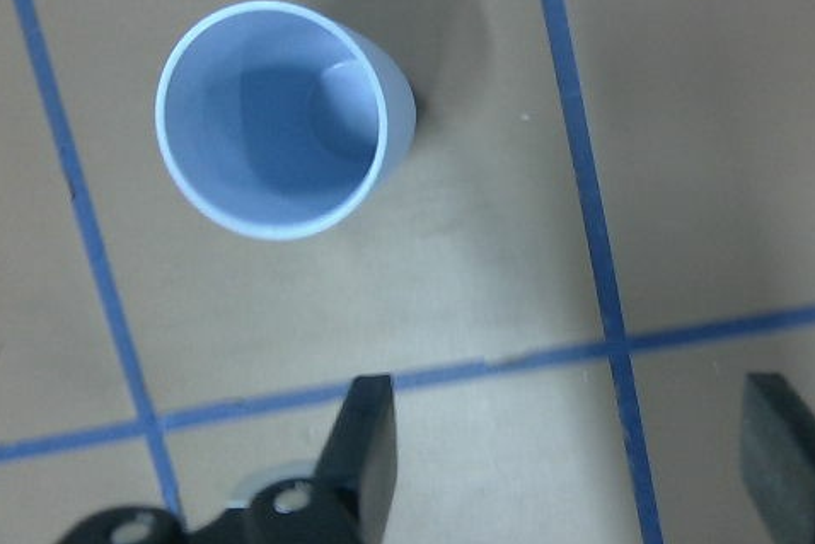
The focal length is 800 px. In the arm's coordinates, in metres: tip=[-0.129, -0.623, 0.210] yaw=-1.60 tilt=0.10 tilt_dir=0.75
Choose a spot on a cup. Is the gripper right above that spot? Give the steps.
Cup: at (283, 111)
Where the gripper would land: (579, 237)
Offset right in the image ≈ -0.128 m
Offset up in the image ≈ 0.060 m
Image right, in the arm's axes = (cos(yaw), sin(yaw)) = (cos(-1.60), sin(-1.60)) = (-0.029, -1.000)
Image up, in the arm's axes = (-sin(yaw), cos(yaw)) = (1.000, -0.029)
Move = offset right × image right + offset up × image up = -0.128 × (-0.029, -1.000) + 0.060 × (1.000, -0.029) = (0.064, 0.126) m
New position = tip + move = (-0.129, -0.623) + (0.064, 0.126) = (-0.065, -0.497) m
Length of the move = √(0.064² + 0.126²) = 0.141 m
Lined up (within 0.02 m)? 0.141 ≥ 0.02, so no
